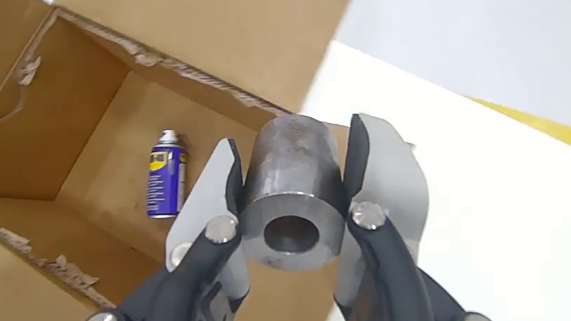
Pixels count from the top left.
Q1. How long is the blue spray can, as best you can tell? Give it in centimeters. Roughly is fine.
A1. 11 cm

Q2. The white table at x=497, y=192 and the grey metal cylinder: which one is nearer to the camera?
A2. the grey metal cylinder

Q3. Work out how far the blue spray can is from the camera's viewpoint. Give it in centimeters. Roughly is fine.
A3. 43 cm

